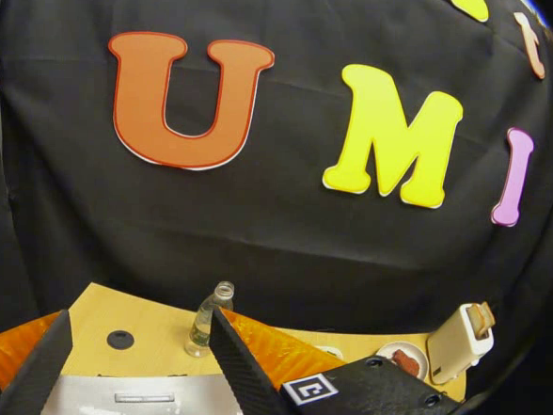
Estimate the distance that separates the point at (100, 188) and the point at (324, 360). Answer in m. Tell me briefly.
I'd say 0.569 m.
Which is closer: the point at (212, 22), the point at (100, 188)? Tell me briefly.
The point at (212, 22), by the look of it.
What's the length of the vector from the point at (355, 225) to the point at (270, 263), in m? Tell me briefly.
It's about 0.206 m.
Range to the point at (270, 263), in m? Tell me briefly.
I'd estimate 0.639 m.
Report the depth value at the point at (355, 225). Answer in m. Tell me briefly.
Depth: 0.641 m.
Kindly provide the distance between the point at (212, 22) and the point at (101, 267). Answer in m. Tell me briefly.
My estimate is 0.645 m.
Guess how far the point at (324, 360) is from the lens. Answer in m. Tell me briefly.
It's 0.106 m away.
